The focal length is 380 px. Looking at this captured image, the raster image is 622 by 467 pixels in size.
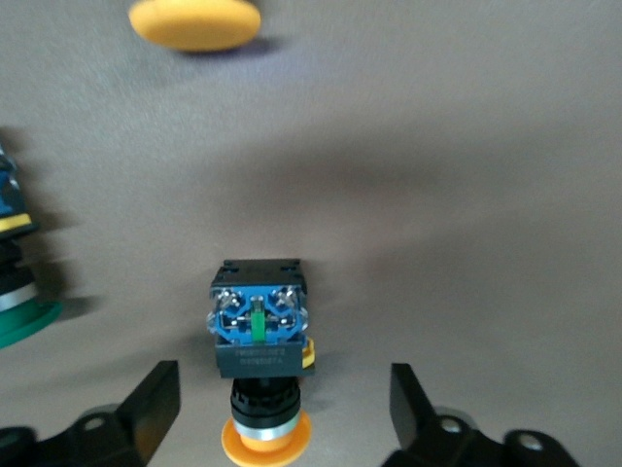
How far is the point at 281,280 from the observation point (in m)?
0.132

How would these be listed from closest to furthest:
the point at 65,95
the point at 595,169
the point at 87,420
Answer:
the point at 87,420 < the point at 65,95 < the point at 595,169

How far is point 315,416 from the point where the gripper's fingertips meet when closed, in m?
0.036

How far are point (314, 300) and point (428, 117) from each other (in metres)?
0.089

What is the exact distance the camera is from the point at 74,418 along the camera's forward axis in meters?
0.176

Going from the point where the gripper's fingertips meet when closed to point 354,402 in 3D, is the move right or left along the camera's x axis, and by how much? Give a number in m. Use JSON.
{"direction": "right", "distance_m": 0.031}

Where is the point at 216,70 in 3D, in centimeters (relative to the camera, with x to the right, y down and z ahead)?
(-3.6, -6.0, 13.7)

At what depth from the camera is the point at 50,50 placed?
5.19 inches

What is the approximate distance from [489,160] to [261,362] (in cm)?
11.9

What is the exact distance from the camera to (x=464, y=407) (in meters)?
0.187

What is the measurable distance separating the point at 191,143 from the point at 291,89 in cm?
4.3

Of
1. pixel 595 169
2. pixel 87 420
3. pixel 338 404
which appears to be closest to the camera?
pixel 87 420

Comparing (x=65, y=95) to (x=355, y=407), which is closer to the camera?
(x=65, y=95)

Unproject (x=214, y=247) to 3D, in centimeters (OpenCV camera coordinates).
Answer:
(-4.1, 0.5, 15.6)

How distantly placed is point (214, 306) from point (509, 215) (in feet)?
0.415

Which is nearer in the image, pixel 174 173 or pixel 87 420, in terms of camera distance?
pixel 87 420

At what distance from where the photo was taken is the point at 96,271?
157 mm

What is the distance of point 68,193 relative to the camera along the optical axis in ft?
0.483

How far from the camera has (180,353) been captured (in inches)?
6.64

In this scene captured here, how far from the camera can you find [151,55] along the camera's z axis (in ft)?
0.443

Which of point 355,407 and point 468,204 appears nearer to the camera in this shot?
point 468,204

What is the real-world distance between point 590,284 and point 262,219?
6.00 inches

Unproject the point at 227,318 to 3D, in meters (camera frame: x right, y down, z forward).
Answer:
(-0.030, 0.029, 0.131)

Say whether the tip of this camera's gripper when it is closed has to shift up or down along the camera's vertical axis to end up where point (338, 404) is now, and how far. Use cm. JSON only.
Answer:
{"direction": "down", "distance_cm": 2.2}

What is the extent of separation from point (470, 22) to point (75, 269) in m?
0.184

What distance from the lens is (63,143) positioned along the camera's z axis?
0.141 meters

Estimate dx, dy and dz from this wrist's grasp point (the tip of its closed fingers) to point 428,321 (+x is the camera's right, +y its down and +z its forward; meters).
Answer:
(0.063, -0.020, 0.008)
